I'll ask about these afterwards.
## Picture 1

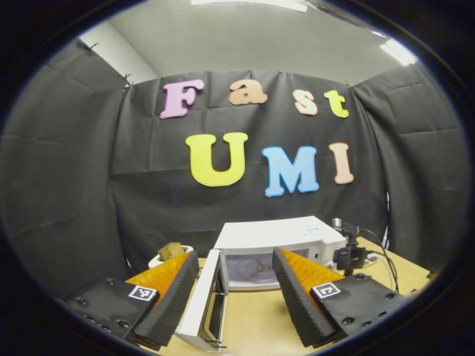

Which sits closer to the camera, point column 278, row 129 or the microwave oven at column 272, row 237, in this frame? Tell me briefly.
The closer one is the microwave oven at column 272, row 237.

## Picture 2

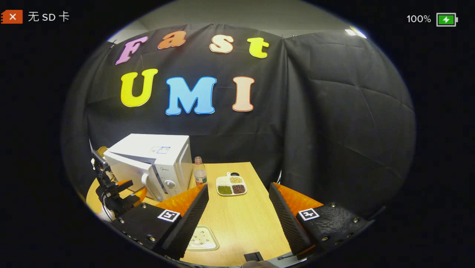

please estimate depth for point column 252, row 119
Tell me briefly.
That's 0.928 m.

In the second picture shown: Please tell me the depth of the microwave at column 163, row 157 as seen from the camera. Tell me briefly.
Approximately 0.410 m.

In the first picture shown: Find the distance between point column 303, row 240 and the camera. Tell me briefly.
Estimated at 0.451 m.

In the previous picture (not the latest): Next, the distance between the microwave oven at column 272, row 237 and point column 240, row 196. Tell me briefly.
Around 0.397 m, point to point.

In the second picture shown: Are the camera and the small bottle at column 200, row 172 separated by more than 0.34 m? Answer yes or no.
yes

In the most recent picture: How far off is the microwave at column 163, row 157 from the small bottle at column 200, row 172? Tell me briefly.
About 0.183 m.

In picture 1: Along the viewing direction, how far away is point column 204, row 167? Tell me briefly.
Its depth is about 0.865 m.

